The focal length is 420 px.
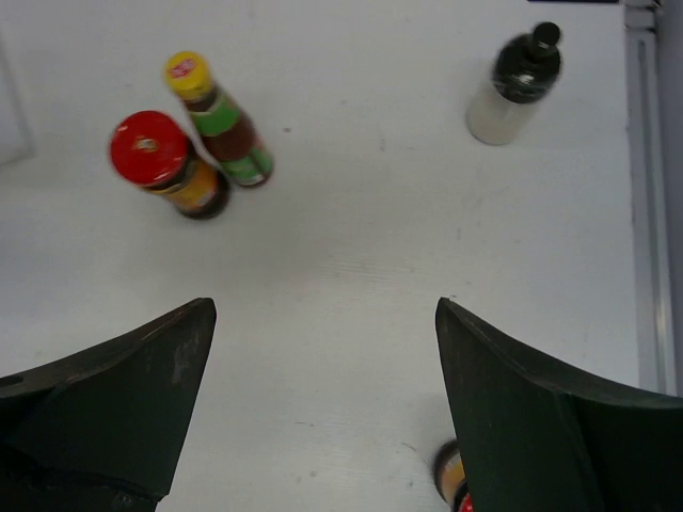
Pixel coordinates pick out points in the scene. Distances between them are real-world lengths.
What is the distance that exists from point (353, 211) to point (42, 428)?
41.7 centimetres

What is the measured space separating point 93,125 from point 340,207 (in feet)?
1.050

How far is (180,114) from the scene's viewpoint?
0.499m

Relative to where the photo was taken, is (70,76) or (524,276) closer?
(524,276)

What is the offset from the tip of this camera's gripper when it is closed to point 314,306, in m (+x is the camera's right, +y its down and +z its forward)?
(-0.024, 0.031, 0.305)

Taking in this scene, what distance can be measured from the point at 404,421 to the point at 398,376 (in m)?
0.047

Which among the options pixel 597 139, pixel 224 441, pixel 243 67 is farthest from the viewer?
pixel 243 67

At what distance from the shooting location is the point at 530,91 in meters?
0.373

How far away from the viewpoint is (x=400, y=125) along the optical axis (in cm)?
48.3

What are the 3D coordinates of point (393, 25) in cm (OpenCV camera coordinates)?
(6.2, -28.8, 50.4)

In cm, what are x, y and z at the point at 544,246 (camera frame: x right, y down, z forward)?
(22.0, -1.7, 45.2)

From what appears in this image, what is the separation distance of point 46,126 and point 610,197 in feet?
2.188

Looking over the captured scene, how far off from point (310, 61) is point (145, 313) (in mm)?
351

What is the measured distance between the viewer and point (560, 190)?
461mm

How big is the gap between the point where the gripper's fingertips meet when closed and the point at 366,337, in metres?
0.305

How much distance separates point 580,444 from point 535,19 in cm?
57.4

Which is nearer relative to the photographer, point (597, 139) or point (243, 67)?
point (597, 139)

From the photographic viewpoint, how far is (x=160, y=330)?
0.356 ft

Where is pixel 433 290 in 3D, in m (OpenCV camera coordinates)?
(0.099, 0.030, 0.450)

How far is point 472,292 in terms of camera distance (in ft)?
1.469

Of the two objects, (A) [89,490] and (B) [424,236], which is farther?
(B) [424,236]

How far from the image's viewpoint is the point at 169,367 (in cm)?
11.2

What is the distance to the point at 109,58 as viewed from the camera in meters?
0.516

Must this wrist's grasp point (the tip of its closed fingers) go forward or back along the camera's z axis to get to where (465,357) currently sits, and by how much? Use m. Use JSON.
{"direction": "back", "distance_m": 0.033}

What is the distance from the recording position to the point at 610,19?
491 mm

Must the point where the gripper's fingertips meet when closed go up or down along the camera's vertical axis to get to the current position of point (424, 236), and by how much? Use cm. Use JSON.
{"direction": "up", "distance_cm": 4.5}

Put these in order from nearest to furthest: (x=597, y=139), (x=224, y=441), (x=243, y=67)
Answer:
(x=224, y=441) < (x=597, y=139) < (x=243, y=67)
